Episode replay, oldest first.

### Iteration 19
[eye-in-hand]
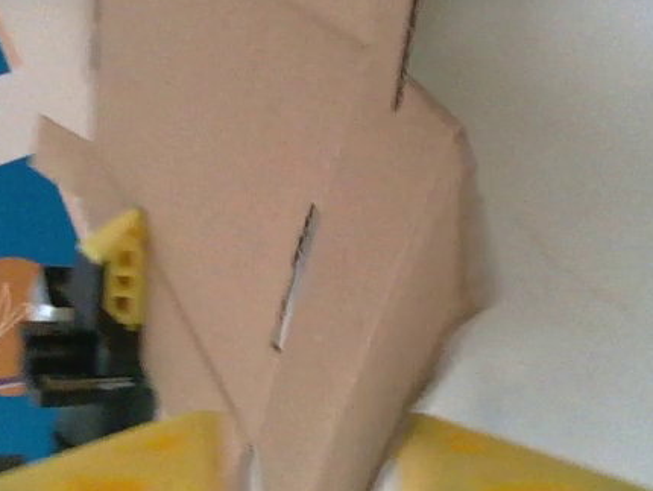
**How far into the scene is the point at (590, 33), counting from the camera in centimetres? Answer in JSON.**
{"value_cm": 11.9}


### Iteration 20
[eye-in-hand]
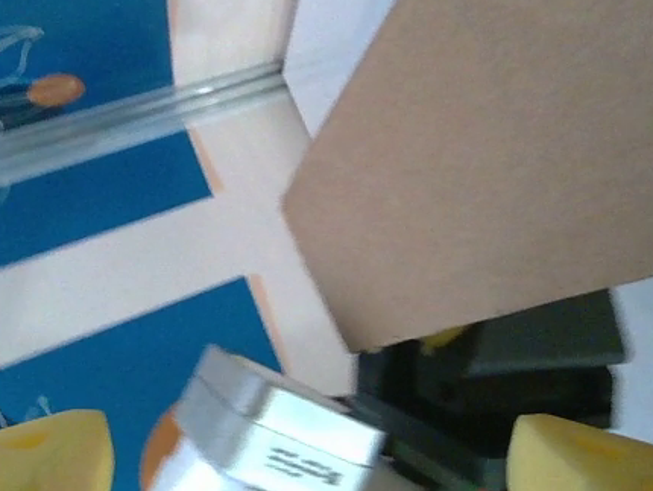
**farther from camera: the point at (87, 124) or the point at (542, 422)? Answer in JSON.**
{"value": "point at (87, 124)"}

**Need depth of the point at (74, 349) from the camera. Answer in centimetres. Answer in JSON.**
{"value_cm": 66.1}

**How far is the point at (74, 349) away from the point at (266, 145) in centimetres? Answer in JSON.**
{"value_cm": 34.1}

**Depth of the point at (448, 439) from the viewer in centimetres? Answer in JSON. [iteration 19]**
{"value_cm": 8.2}

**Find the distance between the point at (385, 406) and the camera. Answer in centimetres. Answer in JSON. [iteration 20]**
{"value_cm": 18.1}


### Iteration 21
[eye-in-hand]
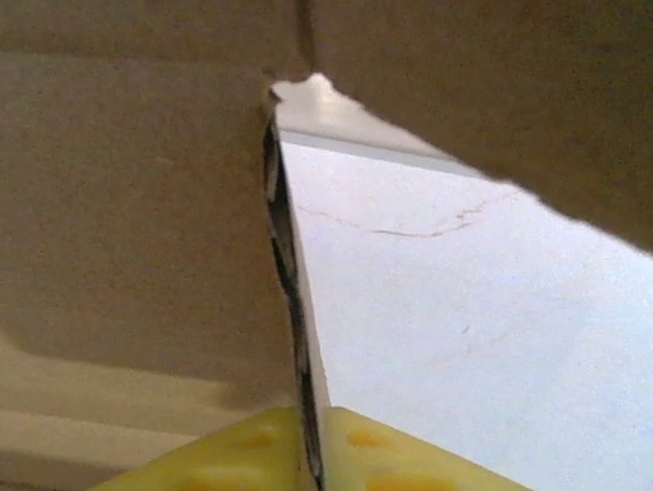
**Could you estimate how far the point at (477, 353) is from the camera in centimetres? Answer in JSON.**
{"value_cm": 29.4}

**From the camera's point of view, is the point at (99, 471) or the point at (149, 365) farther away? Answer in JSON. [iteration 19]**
{"value": "point at (149, 365)"}

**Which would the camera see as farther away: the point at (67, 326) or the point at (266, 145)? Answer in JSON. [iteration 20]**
{"value": "point at (266, 145)"}


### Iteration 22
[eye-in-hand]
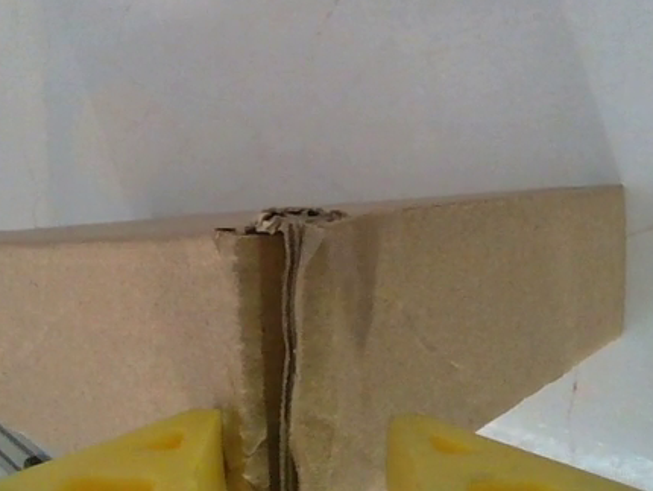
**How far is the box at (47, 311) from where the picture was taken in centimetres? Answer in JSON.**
{"value_cm": 13.7}

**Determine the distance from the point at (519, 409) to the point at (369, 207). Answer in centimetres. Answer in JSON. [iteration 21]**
{"value_cm": 14.8}

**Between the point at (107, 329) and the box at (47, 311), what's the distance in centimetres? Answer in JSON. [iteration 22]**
{"value_cm": 3.0}

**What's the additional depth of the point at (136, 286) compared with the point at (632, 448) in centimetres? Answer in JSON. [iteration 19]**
{"value_cm": 15.0}

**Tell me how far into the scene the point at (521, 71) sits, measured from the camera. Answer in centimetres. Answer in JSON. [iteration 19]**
{"value_cm": 14.0}

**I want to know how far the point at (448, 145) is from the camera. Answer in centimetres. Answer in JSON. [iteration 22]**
{"value_cm": 23.9}

